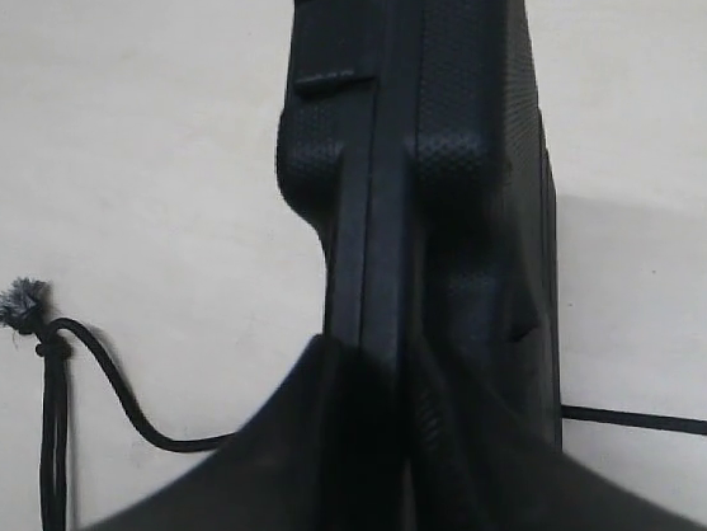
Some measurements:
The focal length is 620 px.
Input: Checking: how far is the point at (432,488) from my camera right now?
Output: Roughly 8.8 centimeters from the viewpoint.
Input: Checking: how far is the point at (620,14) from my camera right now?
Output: Roughly 34.0 centimeters from the viewpoint.
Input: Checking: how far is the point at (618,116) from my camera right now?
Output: Roughly 32.8 centimeters from the viewpoint.
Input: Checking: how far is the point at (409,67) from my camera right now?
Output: Roughly 11.7 centimeters from the viewpoint.
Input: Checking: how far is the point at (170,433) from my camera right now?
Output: Roughly 36.9 centimeters from the viewpoint.
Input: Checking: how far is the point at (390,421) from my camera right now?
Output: Roughly 10.4 centimeters from the viewpoint.
